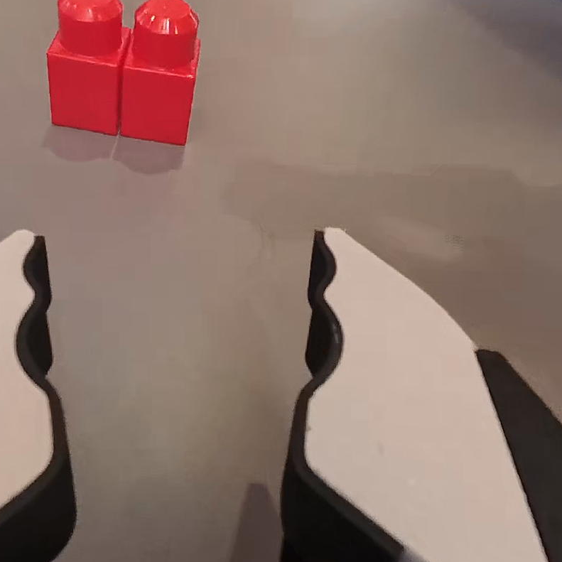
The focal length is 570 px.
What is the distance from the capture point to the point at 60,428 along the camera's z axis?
0.073m

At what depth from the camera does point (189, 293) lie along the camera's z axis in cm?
21.9

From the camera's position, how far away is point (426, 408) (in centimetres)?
8.5

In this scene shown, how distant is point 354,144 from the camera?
29.8 centimetres

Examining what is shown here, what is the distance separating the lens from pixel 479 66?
369 mm

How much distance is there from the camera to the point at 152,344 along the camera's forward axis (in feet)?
0.662

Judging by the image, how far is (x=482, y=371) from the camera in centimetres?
9.3

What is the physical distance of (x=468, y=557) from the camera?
66mm
